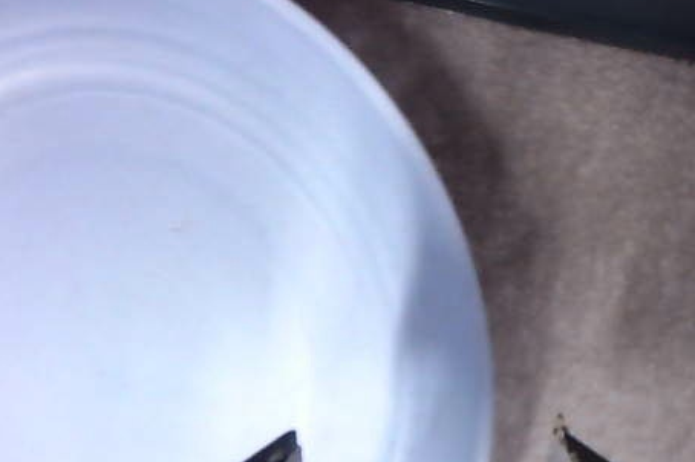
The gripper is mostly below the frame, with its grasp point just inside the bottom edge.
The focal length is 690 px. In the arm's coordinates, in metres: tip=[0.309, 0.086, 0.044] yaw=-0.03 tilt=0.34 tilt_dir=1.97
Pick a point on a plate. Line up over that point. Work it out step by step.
Plate: at (196, 248)
Going straight down, the gripper lands at: (436, 427)
Error right in the picture ≈ -0.058 m
Error up in the picture ≈ 0.039 m
Picture right, in the arm's axes = (cos(yaw), sin(yaw)) = (cos(-0.03), sin(-0.03)) = (1.000, -0.030)
Picture up, in the arm's axes = (-sin(yaw), cos(yaw)) = (0.030, 1.000)
Move = error right × picture right + error up × picture up = -0.058 × (1.000, -0.030) + 0.039 × (0.030, 1.000) = (-0.057, 0.041) m
Target = tip + move = (0.309, 0.086) + (-0.057, 0.041) = (0.252, 0.127) m
Length of the move = √((-0.057)² + 0.041²) = 0.070 m
Lined up to begin with (within 0.02 m)? 0.070 ≥ 0.02, so no
